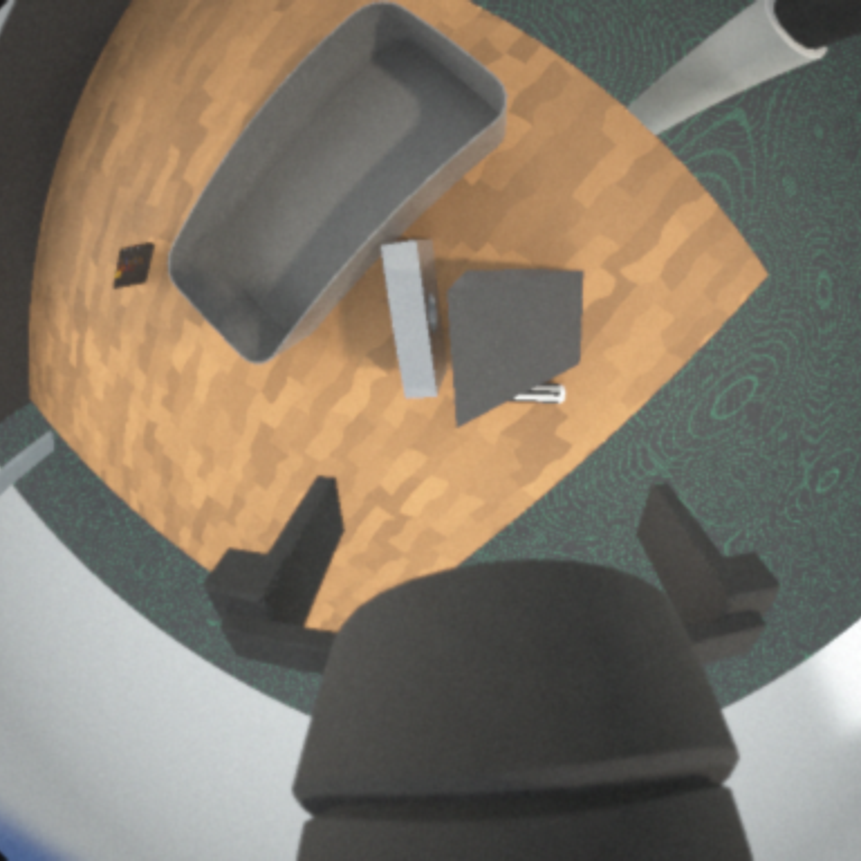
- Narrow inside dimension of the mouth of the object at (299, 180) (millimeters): 149mm
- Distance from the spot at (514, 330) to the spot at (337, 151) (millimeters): 242mm
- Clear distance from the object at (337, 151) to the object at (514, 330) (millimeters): 67mm
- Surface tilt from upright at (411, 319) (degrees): 90°
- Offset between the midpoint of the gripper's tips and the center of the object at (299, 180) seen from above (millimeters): 203mm
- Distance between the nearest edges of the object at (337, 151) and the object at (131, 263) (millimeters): 112mm
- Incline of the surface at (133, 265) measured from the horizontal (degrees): 79°
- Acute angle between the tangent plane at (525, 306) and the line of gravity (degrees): 39°
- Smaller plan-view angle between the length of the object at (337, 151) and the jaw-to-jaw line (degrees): 45°
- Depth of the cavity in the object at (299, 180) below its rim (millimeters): 82mm
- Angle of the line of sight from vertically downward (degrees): 30°
